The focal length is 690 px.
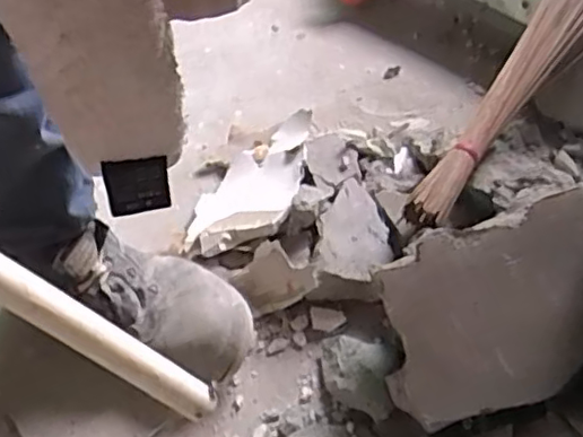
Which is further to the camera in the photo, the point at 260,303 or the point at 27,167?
the point at 260,303

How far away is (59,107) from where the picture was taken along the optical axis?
0.803ft

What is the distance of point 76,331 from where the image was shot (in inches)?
16.95

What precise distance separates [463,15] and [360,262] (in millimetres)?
524

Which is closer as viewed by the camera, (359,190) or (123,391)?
(123,391)

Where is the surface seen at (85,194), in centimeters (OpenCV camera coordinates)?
(-19.6, -2.3, 64.7)

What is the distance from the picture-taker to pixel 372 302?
0.732m

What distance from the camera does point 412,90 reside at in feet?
3.214

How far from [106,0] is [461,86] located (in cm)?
85.0

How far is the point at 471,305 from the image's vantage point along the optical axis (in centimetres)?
61.0

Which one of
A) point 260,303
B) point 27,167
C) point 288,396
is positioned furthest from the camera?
point 260,303

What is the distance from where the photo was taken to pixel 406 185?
2.662 feet

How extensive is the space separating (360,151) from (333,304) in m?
0.217

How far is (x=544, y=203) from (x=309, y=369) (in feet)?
0.908

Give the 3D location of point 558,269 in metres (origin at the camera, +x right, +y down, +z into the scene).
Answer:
(0.229, 0.043, 0.602)

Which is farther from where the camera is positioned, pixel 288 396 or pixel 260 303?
pixel 260 303

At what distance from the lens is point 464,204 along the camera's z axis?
31.96 inches

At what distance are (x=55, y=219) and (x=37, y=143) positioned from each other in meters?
0.087

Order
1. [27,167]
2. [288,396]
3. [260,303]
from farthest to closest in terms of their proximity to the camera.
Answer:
[260,303] → [288,396] → [27,167]

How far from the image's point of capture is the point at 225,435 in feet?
2.165

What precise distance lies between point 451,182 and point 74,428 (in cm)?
46.3

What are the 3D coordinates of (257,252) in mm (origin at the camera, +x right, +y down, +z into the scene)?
(-38, 37, 751)

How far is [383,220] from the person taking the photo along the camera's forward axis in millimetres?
784
